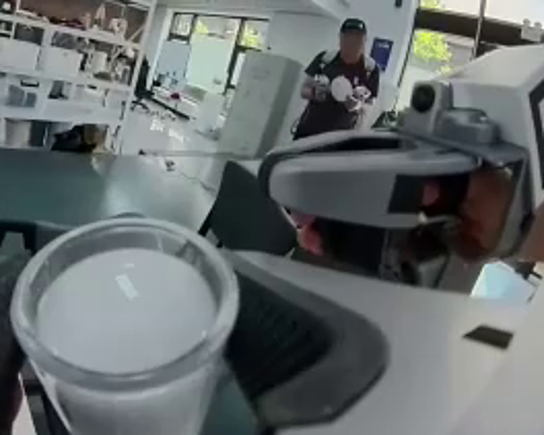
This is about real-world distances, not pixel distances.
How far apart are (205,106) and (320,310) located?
603.6 centimetres

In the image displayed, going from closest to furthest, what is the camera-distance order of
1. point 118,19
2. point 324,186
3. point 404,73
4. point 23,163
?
point 324,186
point 23,163
point 118,19
point 404,73

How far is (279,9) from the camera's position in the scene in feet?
15.532

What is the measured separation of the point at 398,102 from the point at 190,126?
3.549m

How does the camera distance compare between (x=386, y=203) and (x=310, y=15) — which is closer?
(x=386, y=203)

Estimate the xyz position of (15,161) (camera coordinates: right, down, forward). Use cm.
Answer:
(-194.5, -30.8, 186.8)

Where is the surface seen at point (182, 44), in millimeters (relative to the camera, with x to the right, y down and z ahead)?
(-1543, -3339, 5358)

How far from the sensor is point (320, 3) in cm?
386.5

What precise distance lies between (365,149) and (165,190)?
271.9 centimetres

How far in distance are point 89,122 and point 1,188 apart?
1.114m

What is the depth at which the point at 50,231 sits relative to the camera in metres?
0.732

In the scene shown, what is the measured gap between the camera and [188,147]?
4515mm

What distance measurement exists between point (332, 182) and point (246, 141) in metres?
5.037

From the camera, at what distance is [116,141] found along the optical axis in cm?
284.8

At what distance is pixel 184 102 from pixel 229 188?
5.024 m

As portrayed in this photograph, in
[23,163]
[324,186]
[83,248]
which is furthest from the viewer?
[23,163]

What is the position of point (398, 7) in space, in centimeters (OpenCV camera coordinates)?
(199.2, -260.8, 394.4)

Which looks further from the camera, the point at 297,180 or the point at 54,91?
the point at 54,91

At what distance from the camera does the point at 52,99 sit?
228.7 centimetres

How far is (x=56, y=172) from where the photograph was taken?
2.074 m

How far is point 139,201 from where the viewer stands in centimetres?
237.7

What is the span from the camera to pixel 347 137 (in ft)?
0.665

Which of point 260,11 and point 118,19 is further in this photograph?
point 260,11
